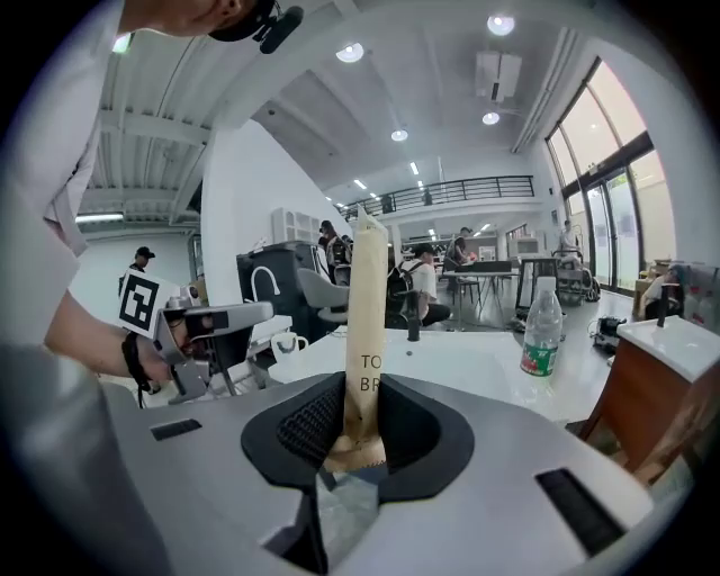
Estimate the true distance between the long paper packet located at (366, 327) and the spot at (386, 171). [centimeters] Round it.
723 cm
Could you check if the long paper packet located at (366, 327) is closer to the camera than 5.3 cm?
No.
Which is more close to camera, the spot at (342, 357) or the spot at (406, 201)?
The spot at (342, 357) is in front.
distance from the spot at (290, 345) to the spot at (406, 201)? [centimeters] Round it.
About 667 cm apart.
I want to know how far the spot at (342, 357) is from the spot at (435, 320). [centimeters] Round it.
Roughly 137 cm.
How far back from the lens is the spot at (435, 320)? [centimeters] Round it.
It's roughly 163 cm from the lens.
